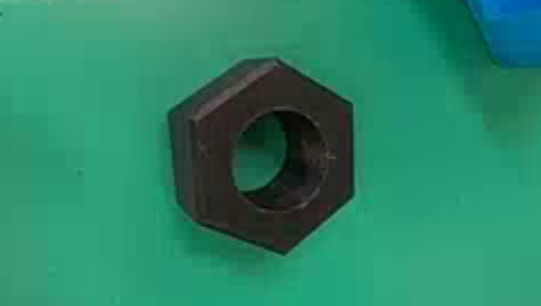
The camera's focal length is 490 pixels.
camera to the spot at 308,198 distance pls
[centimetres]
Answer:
25.2 cm
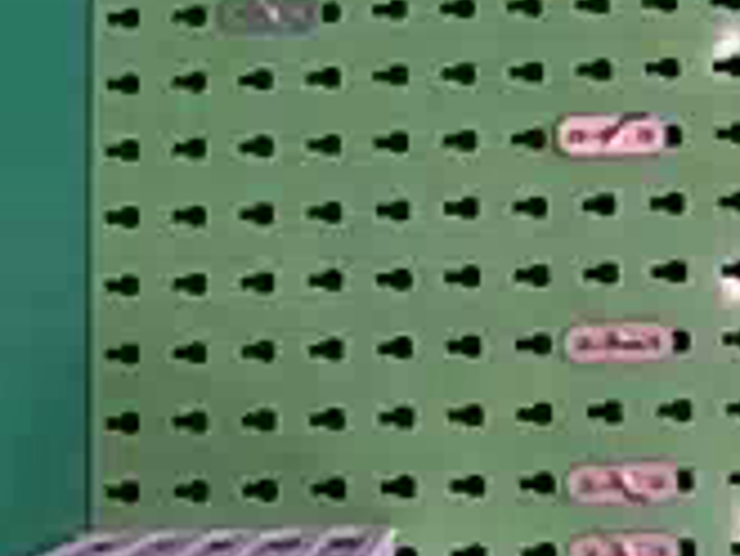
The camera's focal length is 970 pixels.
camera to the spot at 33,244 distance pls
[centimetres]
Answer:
66.1 cm
